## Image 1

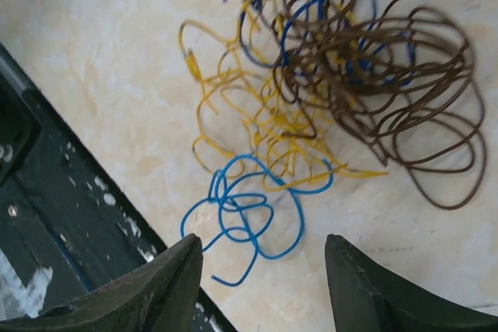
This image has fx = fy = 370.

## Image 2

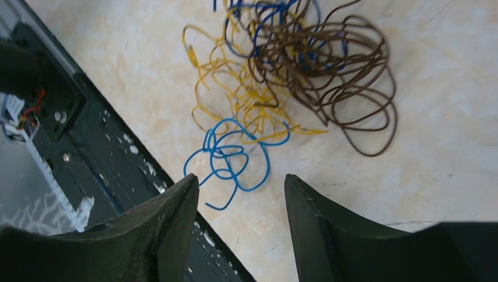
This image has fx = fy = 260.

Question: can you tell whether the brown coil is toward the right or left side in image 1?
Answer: right

